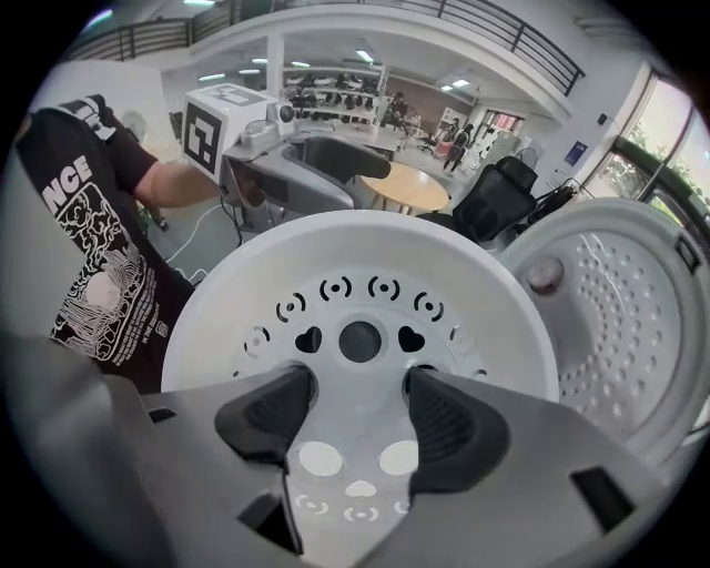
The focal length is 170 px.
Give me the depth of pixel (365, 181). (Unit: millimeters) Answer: 934
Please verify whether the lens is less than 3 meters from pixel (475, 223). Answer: Yes
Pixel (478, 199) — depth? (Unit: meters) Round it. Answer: 1.23
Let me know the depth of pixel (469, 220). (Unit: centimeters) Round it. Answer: 134
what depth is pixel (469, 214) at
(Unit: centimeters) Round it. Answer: 133
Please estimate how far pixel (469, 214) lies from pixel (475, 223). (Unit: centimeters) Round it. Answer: 11
